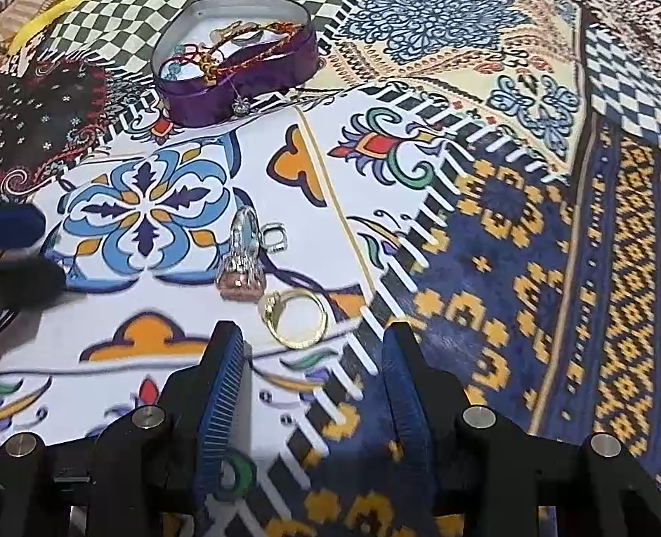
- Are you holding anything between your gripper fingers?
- No, there is nothing between them.
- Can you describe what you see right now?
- My black gripper fingers are in front of a gold-coloured ring and a silver ornament with a pink stone on a colourful patterned cloth, with a purple container of jewellery behind them.
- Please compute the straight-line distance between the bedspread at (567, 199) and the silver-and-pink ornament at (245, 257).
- Looks like 14.9cm.
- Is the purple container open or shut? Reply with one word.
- Open
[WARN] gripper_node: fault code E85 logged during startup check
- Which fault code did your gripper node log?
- Fault code E85
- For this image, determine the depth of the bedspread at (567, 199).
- I'd say 18.3cm.
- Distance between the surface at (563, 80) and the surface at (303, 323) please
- Roughly 20.4cm in a straight line.
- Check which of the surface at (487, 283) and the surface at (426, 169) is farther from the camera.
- My answer is the surface at (426, 169).
